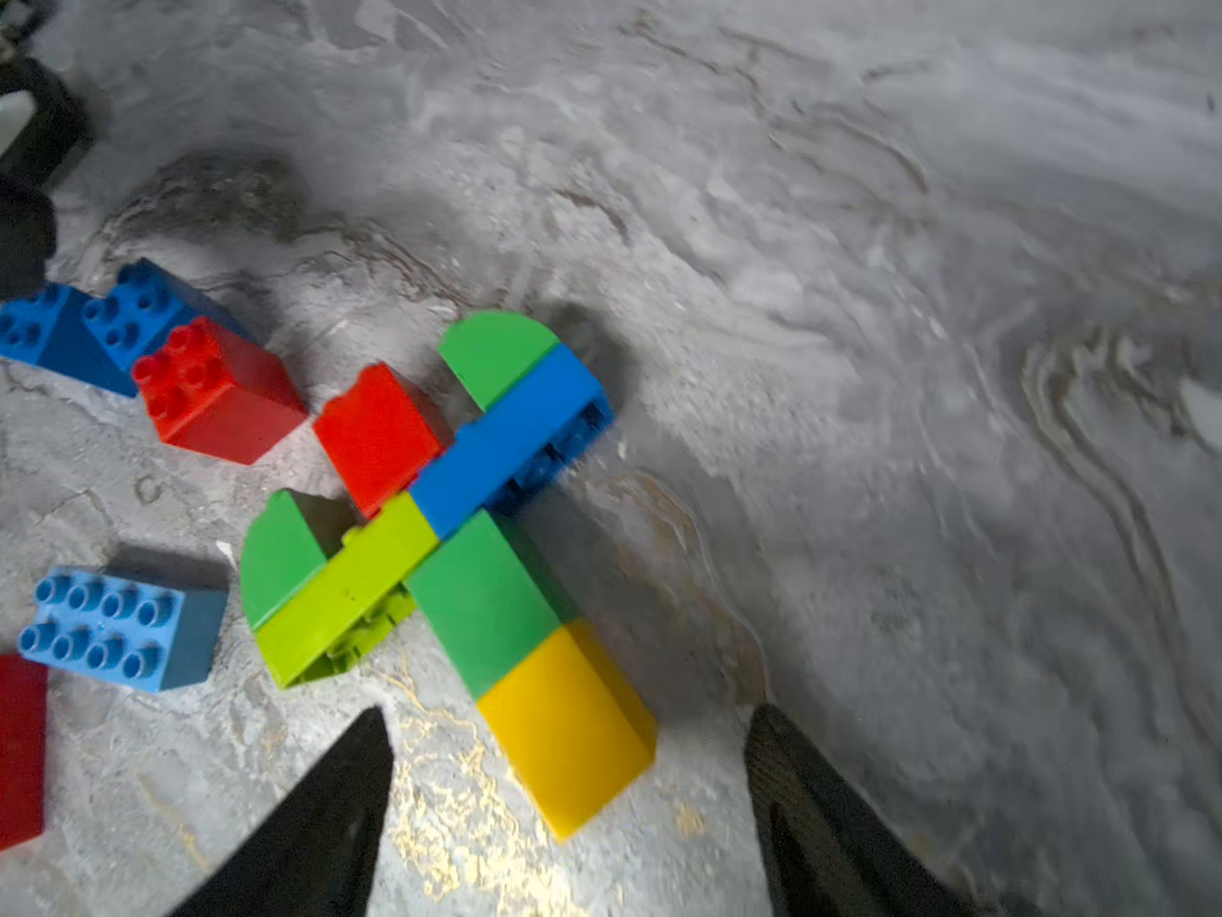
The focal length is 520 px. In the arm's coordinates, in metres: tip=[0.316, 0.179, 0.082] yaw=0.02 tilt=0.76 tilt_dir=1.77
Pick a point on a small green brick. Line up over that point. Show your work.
Small green brick: pixel (485, 590)
Where the gripper would land: (602, 703)
Offset right in the picture ≈ -0.034 m
Offset up in the picture ≈ 0.028 m
Picture right, in the arm's axes = (cos(yaw), sin(yaw)) = (cos(0.02), sin(0.02)) = (1.000, 0.020)
Picture up, in the arm's axes = (-sin(yaw), cos(yaw)) = (-0.020, 1.000)
Move = offset right * picture right + offset up * picture up = -0.034 * (1.000, 0.020) + 0.028 * (-0.020, 1.000) = (-0.035, 0.027) m
New position = tip + move = (0.316, 0.179) + (-0.035, 0.027) = (0.281, 0.206) m
Distance to move = sqrt((-0.035)^2 + 0.027^2) = 0.044 m
Lined up before moving (within 0.02 m)? 0.044 >= 0.02, so no
